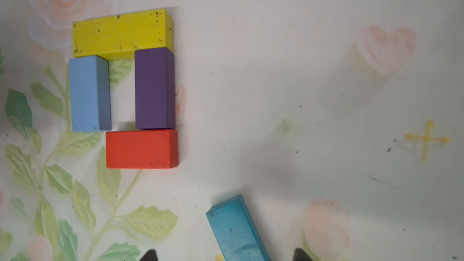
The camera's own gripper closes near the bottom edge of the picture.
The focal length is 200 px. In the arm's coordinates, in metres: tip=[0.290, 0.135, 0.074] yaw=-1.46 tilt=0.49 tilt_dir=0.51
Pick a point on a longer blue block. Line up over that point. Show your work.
Longer blue block: pixel (245, 252)
Where the gripper would land: (240, 215)
Error right in the image: about 0.004 m
Error up in the image: about -0.026 m
Image right, in the arm's axes = (cos(yaw), sin(yaw)) = (cos(-1.46), sin(-1.46)) = (0.111, -0.994)
Image up, in the arm's axes = (-sin(yaw), cos(yaw)) = (0.994, 0.111)
Move = error right * image right + error up * image up = 0.004 * (0.111, -0.994) + (-0.026) * (0.994, 0.111) = (-0.025, -0.007) m
Goal = tip + move = (0.290, 0.135) + (-0.025, -0.007) = (0.265, 0.128) m
Length of the move = sqrt((-0.025)^2 + (-0.007)^2) = 0.026 m
Lined up to begin with (within 0.02 m)? 0.026 >= 0.02, so no
